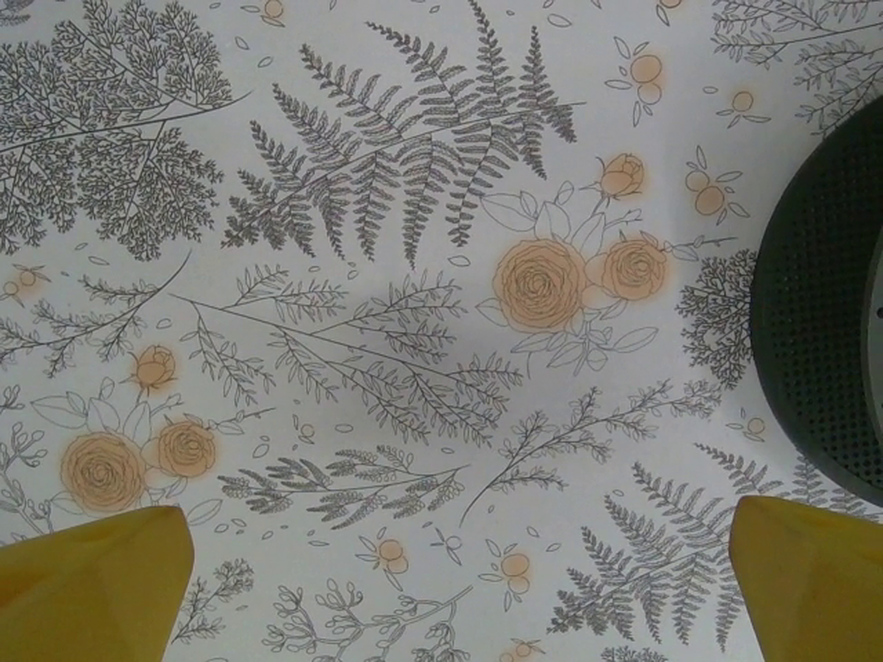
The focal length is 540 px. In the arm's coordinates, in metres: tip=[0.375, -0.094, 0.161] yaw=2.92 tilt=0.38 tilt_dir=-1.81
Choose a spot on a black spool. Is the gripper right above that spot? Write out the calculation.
Black spool: pixel (828, 276)
Spot straight below the gripper: (452, 387)
Offset right in the image ≈ 0.161 m
Offset up in the image ≈ 0.045 m
Image right, in the arm's axes = (cos(yaw), sin(yaw)) = (cos(2.92), sin(2.92)) = (-0.976, 0.220)
Image up, in the arm's axes = (-sin(yaw), cos(yaw)) = (-0.220, -0.976)
Move = offset right × image right + offset up × image up = 0.161 × (-0.976, 0.220) + 0.045 × (-0.220, -0.976) = (-0.167, -0.009) m
New position = tip + move = (0.375, -0.094) + (-0.167, -0.009) = (0.208, -0.103) m
Length of the move = √((-0.167)² + (-0.009)²) = 0.167 m
Lined up (within 0.02 m)? 0.167 ≥ 0.02, so no
